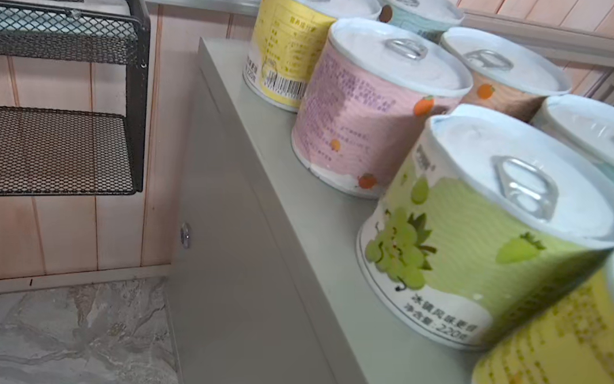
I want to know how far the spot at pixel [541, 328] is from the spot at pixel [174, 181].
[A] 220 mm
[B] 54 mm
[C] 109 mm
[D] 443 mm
D
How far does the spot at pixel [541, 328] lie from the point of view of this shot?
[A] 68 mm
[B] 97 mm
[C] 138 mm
C
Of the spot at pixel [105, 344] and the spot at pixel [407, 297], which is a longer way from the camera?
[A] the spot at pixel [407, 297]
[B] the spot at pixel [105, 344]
B
